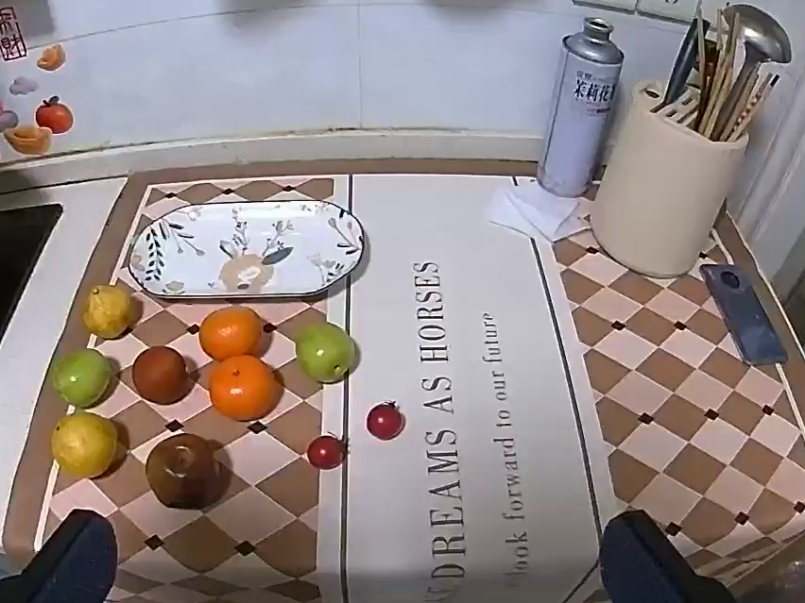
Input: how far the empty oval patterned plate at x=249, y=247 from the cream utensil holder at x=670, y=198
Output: 495mm.
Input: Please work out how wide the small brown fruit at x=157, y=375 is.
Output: 60mm.
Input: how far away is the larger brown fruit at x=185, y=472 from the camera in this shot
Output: 465mm.
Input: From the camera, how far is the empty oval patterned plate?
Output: 689mm.
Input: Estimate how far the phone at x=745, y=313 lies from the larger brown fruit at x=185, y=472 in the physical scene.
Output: 660mm.
